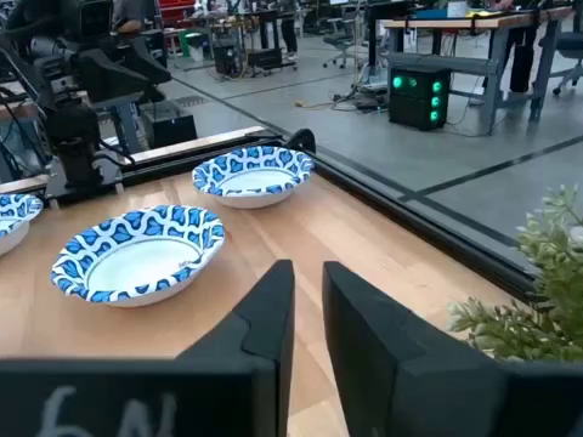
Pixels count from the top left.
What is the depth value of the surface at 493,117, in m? Somewhere near 3.287 m.
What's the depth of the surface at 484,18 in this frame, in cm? Estimated at 298.8 cm.
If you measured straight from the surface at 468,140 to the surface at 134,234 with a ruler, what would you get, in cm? Close to 329.5 cm.
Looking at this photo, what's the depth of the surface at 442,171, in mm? The depth is 2767 mm.
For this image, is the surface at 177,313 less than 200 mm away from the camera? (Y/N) N
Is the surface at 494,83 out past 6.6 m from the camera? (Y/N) N
